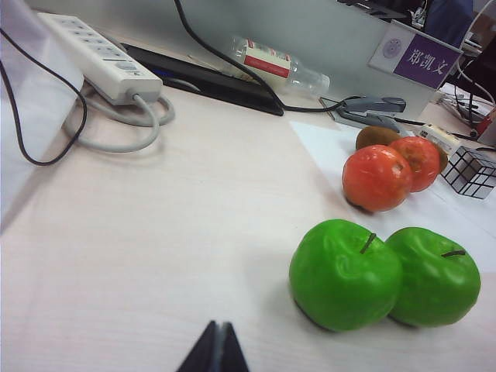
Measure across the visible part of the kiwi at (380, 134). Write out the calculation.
Real span ≈ 5.7 cm
Edge pixels: (357, 138), (396, 133)
Apparent span = √((396 - 357)² + (138 - 133)²) = 39 px
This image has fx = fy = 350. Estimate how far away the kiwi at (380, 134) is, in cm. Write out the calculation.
Distance from the camera = focal length × real span / apparent span = 350 × 5.7 / 39 = 51.2 cm
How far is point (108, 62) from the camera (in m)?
0.392
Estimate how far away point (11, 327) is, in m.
0.196
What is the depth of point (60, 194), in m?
0.282
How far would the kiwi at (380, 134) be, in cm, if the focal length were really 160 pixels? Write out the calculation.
Distance from the camera = focal length × real span / apparent span = 160 × 5.7 / 39 = 23.4 cm
